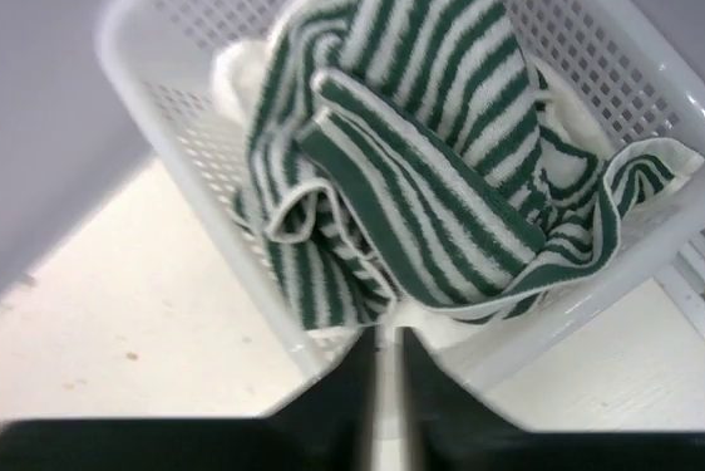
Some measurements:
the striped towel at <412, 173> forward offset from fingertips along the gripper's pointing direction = 11.6 cm
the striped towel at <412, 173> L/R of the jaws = right
